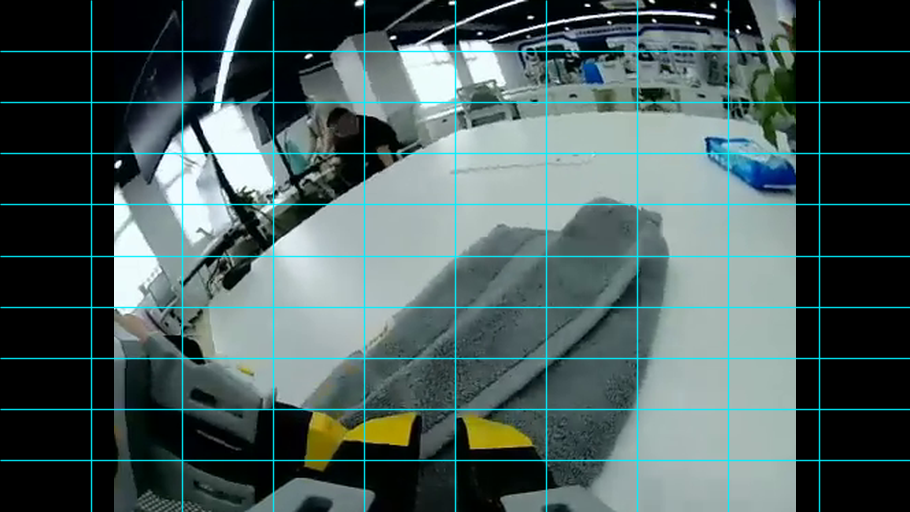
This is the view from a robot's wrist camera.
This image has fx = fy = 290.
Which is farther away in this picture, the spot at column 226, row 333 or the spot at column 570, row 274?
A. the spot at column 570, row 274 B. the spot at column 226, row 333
B.
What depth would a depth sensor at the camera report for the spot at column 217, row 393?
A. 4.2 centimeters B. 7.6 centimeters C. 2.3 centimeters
B.
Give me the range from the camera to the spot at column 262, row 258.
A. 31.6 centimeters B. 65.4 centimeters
B.
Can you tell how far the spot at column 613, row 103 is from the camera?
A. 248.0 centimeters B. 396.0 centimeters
A.
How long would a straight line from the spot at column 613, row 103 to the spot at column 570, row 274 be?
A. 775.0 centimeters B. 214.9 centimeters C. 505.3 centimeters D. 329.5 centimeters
D.
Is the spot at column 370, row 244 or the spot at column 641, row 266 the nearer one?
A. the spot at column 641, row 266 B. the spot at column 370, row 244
A.
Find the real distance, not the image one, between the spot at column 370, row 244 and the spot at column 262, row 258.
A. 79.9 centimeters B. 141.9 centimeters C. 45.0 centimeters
C.
